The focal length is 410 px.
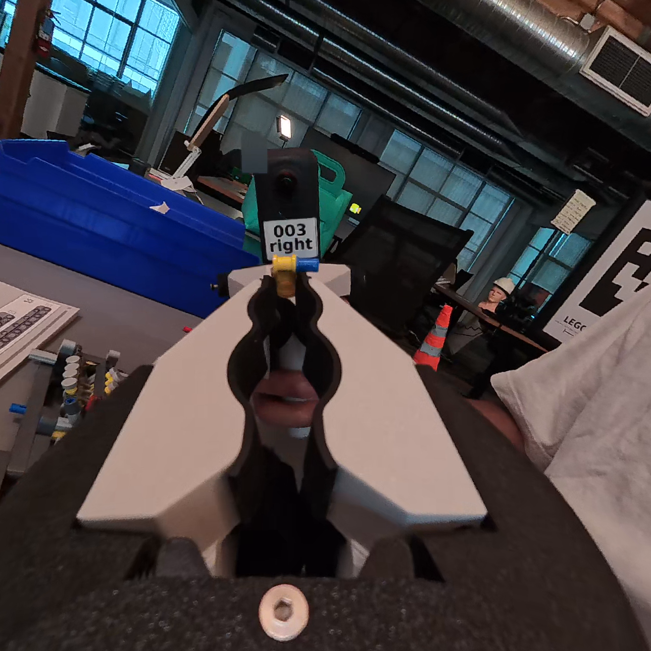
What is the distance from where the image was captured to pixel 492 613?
0.169 ft

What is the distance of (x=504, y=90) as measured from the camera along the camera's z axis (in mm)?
5127

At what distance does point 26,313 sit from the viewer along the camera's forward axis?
312 millimetres

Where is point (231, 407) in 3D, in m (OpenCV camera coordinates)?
(-0.020, 0.017, 0.082)

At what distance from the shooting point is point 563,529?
0.066 metres

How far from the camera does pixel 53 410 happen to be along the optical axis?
22.1 cm

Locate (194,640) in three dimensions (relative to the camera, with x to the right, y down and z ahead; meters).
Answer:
(-0.016, 0.037, 0.045)

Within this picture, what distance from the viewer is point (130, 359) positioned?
336mm

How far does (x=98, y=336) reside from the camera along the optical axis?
1.131 feet

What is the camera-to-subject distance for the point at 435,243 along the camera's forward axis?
1353 millimetres

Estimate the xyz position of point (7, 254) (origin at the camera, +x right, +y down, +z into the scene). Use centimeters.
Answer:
(-33.1, -7.3, 39.0)

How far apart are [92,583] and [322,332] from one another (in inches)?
2.83

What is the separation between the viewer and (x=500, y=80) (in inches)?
197.71
